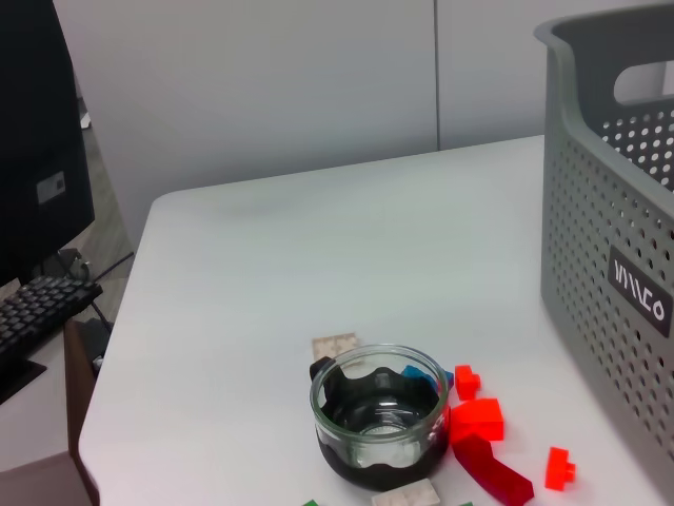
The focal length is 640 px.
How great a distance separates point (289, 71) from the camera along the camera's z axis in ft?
2.350

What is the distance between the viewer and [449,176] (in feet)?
2.256

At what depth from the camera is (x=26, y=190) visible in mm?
806

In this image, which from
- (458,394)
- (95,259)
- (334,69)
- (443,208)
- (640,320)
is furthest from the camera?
(95,259)

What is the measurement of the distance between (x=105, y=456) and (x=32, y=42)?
0.566m

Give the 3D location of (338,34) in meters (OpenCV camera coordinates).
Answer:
(-0.006, -0.242, 0.700)

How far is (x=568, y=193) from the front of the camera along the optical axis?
374 mm

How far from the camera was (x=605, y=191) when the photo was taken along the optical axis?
0.322m

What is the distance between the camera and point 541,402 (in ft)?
1.287

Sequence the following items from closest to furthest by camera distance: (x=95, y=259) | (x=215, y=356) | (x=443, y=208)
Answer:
(x=215, y=356), (x=443, y=208), (x=95, y=259)

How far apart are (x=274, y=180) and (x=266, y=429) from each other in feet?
1.266

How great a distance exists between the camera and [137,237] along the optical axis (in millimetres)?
788

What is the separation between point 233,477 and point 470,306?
0.215 metres

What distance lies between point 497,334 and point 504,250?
0.379 feet

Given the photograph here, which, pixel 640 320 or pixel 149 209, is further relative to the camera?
pixel 149 209

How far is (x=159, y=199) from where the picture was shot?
72.1 cm

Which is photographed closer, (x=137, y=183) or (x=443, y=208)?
(x=443, y=208)

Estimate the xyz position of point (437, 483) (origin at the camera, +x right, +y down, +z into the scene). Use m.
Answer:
(0.051, 0.124, 0.350)

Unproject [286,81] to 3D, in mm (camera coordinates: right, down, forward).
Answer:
(-64, -196, 722)

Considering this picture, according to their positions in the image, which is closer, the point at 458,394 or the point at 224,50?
the point at 458,394

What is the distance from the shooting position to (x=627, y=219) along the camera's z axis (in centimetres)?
30.5

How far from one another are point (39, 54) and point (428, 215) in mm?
516

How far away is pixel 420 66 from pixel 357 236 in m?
0.246
